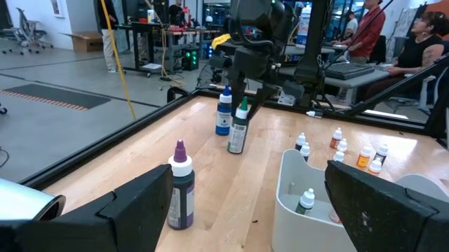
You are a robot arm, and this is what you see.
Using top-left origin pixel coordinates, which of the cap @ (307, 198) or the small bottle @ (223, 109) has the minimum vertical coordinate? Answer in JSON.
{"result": "the small bottle"}

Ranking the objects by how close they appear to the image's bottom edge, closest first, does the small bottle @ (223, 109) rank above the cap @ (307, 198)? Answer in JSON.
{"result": "no"}

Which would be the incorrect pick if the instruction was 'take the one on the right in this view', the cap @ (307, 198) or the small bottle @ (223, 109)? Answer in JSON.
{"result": "the small bottle"}

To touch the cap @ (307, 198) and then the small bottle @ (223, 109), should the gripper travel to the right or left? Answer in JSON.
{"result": "left"}

